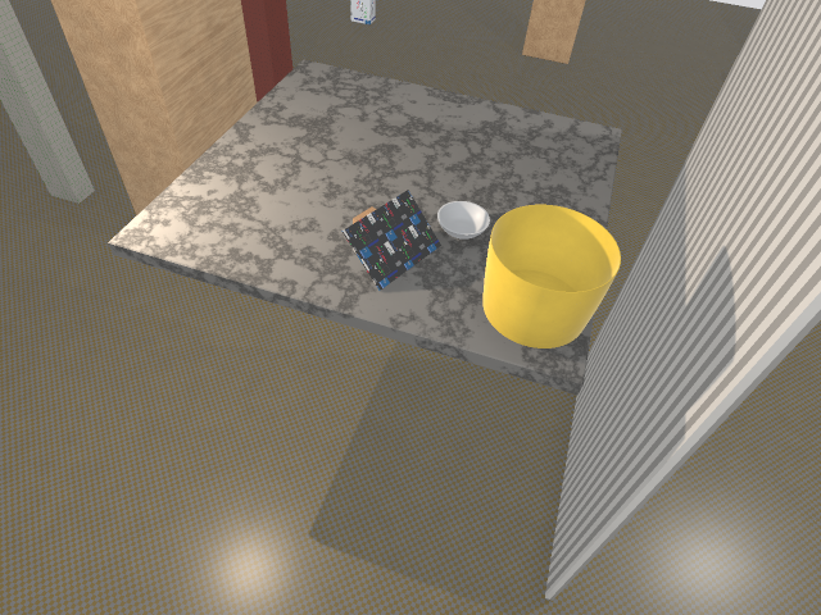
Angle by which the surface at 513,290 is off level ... 88 deg
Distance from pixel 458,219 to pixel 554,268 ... 7.8in
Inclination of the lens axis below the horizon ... 49 deg
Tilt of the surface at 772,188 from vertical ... 0 deg
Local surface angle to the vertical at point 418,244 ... 49 deg
